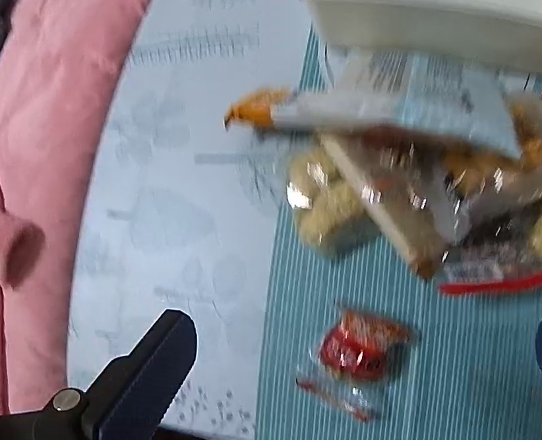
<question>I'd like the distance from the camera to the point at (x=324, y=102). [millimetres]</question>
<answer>292 millimetres</answer>
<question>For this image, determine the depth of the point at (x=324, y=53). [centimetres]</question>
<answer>38.7 centimetres</answer>
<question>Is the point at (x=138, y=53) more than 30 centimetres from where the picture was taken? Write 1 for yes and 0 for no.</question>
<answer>1</answer>
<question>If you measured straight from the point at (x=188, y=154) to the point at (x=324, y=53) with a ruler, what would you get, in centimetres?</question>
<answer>16.9 centimetres</answer>
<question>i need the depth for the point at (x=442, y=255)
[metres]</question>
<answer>0.268 metres</answer>
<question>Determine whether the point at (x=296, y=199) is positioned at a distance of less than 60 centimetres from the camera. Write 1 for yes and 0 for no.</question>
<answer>1</answer>
